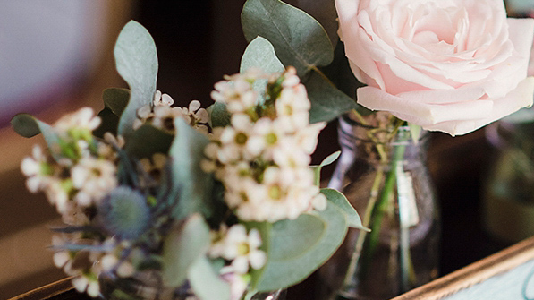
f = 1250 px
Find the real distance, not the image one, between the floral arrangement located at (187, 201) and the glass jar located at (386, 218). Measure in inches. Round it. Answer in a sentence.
The distance from the floral arrangement located at (187, 201) to the glass jar located at (386, 218) is 6 inches.

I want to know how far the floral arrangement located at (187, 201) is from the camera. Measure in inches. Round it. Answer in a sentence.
The estimated depth of the floral arrangement located at (187, 201) from the camera is 17 inches.

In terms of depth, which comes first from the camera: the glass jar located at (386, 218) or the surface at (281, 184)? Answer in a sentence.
Between the glass jar located at (386, 218) and the surface at (281, 184), the one that comes first in depth is the surface at (281, 184).

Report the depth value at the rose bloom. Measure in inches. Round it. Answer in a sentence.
The picture puts the rose bloom at a depth of 19 inches.

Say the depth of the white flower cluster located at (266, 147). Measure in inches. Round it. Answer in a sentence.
The white flower cluster located at (266, 147) is at a depth of 17 inches.

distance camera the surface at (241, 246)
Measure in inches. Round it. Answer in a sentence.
The surface at (241, 246) is at a depth of 17 inches.

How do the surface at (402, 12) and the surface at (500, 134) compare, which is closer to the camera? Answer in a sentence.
In this photo, of the surface at (402, 12) and the surface at (500, 134), the one closer to the camera is the surface at (402, 12).

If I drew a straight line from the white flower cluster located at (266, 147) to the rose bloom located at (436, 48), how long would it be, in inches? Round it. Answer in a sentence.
The straight-line distance between the white flower cluster located at (266, 147) and the rose bloom located at (436, 48) is 4 inches.

